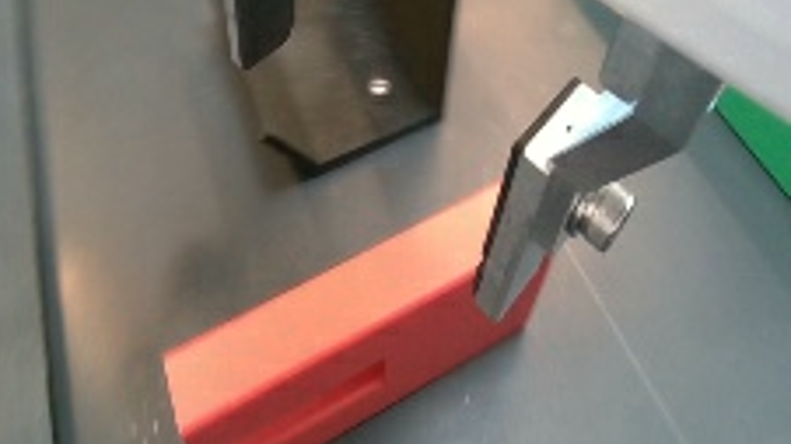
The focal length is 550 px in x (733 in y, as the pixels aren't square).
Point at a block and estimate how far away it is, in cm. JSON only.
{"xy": [257, 393], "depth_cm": 18.2}
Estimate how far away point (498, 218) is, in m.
0.12
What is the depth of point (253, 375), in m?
0.18
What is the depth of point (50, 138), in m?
0.32
